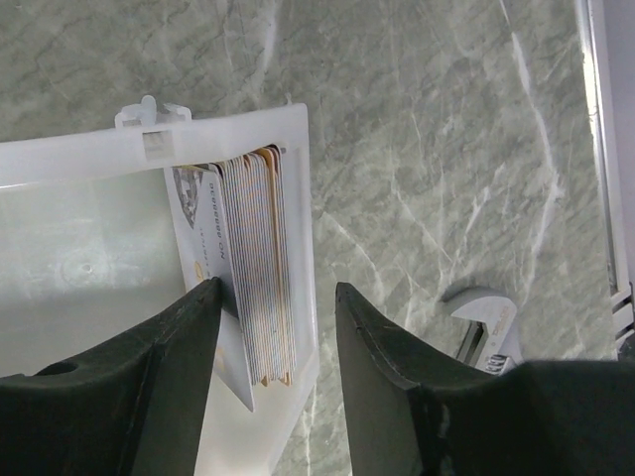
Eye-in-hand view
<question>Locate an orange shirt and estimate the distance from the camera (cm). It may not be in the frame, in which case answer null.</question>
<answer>null</answer>
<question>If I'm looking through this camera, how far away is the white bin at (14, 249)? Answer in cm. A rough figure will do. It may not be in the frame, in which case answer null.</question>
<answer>16 centimetres</answer>
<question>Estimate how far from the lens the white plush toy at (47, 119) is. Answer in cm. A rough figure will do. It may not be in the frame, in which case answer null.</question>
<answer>null</answer>
